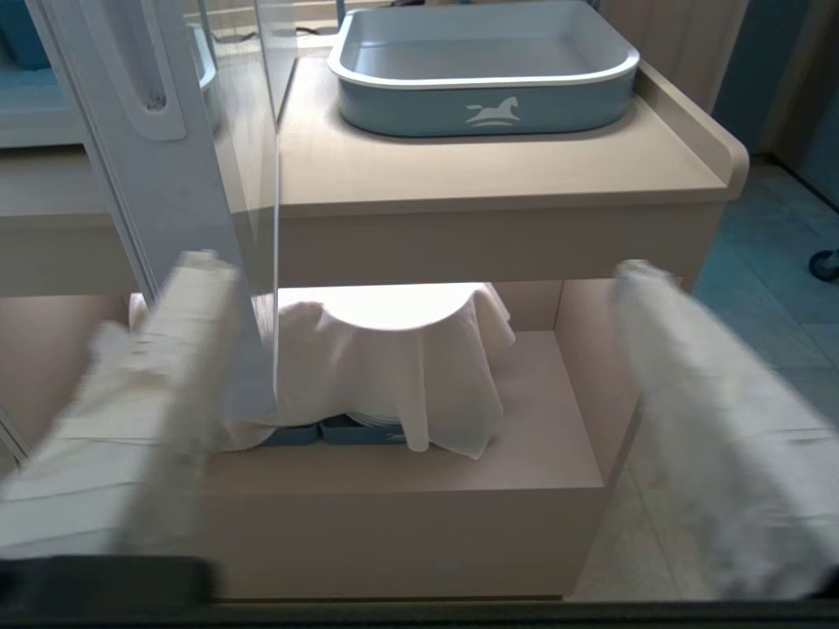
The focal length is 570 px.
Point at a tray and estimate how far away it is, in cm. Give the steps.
Location: (480, 84)
Edge pixels: (337, 76), (638, 62)
Size in pixels = √((638 − 337)² + (76 − 62)²) = 301 px
Physical size ≈ 31.6 cm
Depth = focal length × physical size / size in pixels = 570 × 31.6 / 301 = 59.8 cm
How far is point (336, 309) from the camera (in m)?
0.77
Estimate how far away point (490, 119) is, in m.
0.59
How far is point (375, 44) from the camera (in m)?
0.84
